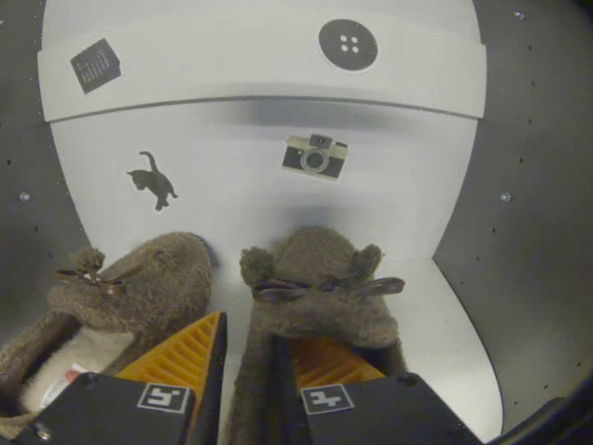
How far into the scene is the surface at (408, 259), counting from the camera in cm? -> 26.2 cm
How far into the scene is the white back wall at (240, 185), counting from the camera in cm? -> 19.8 cm
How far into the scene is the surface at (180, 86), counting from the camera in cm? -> 14.8 cm
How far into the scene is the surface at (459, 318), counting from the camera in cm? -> 20.3 cm
